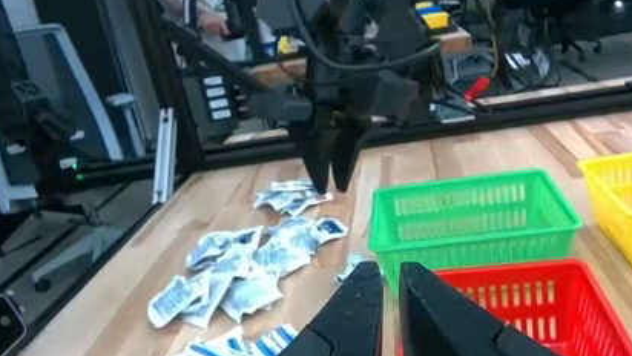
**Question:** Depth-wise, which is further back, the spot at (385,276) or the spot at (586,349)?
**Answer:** the spot at (385,276)

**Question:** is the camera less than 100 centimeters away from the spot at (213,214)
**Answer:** yep

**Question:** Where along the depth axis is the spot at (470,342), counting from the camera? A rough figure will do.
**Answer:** approx. 7 centimeters

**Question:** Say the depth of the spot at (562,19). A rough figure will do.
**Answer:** approx. 354 centimeters

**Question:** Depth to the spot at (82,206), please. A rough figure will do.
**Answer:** approx. 261 centimeters

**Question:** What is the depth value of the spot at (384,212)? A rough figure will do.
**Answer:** approx. 44 centimeters

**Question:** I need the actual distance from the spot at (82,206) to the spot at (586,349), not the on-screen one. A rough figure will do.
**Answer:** approx. 270 centimeters

